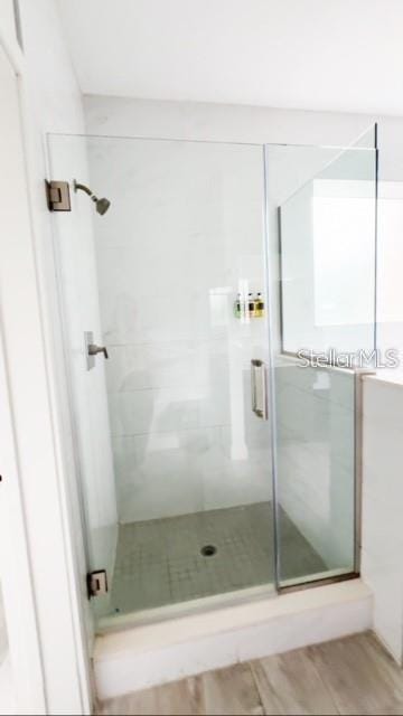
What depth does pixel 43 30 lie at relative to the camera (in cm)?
111

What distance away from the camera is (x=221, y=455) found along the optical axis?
2145mm

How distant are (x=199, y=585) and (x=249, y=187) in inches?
83.0

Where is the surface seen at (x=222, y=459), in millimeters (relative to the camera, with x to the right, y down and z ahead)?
(132, 648, 2148)

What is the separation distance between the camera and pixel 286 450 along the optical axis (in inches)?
72.4

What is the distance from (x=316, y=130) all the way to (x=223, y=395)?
5.75ft

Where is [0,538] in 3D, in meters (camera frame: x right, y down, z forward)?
(-0.57, 0.51, 0.95)

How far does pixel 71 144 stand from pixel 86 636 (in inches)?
70.7

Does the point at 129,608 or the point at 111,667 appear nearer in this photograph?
the point at 111,667

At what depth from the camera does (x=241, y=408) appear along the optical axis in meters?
2.13

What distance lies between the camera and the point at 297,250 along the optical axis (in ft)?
6.66

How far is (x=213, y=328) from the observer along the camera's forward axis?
2.04 m

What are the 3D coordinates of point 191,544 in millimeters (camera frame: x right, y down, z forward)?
(-52, 1023, 1843)

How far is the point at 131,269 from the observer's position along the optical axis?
1.95m

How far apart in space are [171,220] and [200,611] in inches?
75.7

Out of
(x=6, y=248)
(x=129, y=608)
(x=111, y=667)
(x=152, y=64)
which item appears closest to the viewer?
(x=6, y=248)

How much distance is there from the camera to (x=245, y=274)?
6.57 ft

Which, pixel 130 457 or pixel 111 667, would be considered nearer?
pixel 111 667

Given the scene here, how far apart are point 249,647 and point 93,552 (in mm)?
687

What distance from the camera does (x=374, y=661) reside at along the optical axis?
48.8 inches

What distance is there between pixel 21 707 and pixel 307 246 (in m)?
2.31

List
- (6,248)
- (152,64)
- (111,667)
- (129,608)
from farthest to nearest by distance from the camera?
(152,64) > (129,608) > (111,667) > (6,248)

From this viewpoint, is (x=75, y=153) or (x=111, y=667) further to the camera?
(x=75, y=153)
